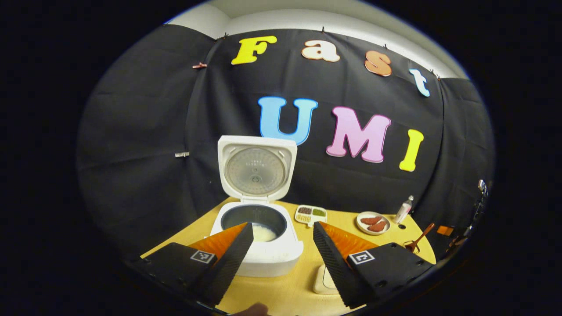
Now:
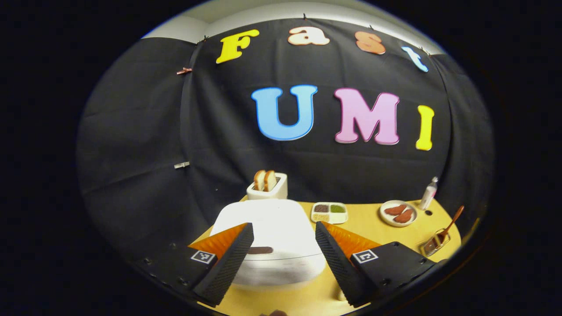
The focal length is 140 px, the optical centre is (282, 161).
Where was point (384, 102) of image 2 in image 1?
[376, 124]
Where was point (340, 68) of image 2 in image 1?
[343, 87]
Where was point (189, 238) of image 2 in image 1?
[178, 225]
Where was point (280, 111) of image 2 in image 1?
[281, 120]
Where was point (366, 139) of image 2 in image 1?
[353, 155]
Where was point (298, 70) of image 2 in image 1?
[304, 84]
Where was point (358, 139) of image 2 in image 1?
[346, 154]
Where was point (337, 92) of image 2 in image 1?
[335, 109]
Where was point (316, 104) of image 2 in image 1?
[314, 118]
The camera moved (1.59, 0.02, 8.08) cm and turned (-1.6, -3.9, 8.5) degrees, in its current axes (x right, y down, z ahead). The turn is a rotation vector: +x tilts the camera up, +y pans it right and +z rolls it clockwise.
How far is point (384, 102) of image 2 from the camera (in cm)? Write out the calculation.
In image 1: (376, 124)
Lens distortion: too large to triangulate
Estimated depth ≈ 48.5 cm
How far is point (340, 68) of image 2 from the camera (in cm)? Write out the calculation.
In image 1: (343, 87)
Lens distortion: too large to triangulate
Estimated depth ≈ 49.6 cm
